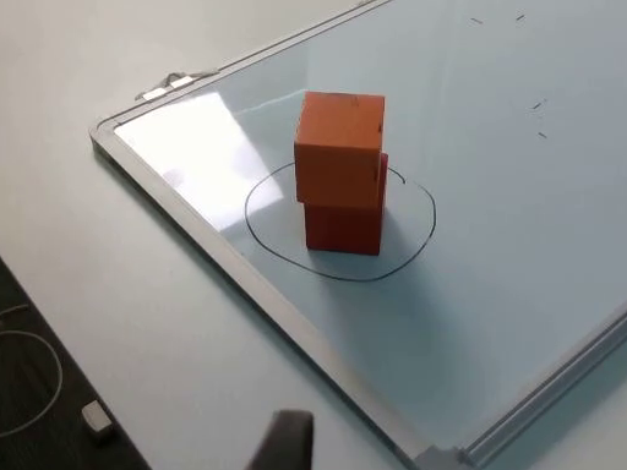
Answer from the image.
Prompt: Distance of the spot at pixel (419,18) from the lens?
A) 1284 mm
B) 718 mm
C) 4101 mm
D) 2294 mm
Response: B

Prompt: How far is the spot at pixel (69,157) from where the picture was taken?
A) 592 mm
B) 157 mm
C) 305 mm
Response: A

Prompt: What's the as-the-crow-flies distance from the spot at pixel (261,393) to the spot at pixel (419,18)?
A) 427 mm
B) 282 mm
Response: A

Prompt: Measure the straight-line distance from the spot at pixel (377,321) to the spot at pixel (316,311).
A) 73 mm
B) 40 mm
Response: B

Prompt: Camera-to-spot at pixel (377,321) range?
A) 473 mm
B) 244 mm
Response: A

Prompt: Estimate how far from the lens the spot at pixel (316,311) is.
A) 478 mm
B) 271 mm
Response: A

